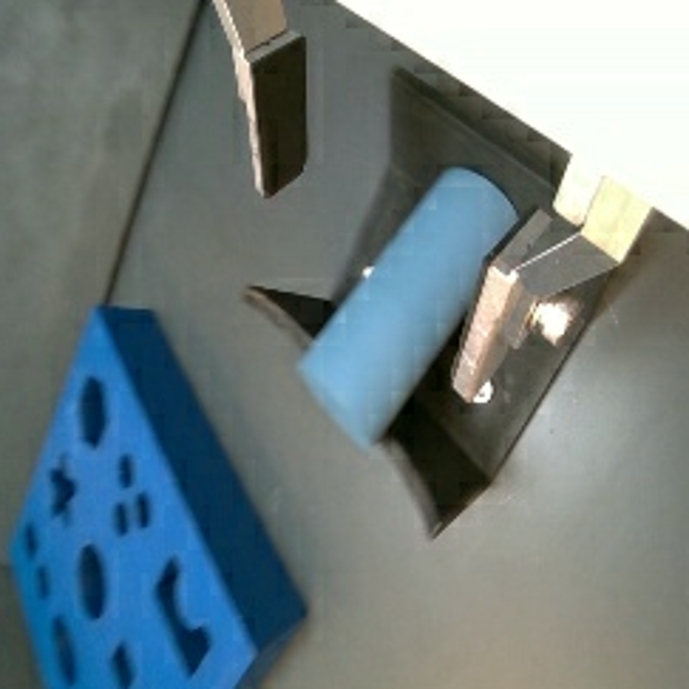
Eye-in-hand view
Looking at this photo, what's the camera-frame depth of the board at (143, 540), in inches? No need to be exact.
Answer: 12 inches.
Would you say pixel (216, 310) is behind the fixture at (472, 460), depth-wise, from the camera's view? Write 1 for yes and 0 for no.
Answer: 1
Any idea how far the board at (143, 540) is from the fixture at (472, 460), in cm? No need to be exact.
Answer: 22 centimetres.
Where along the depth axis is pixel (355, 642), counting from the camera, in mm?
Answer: 264 millimetres.
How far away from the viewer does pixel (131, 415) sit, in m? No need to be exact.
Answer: 0.30 metres.
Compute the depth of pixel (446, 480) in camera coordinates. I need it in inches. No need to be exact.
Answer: 7 inches.
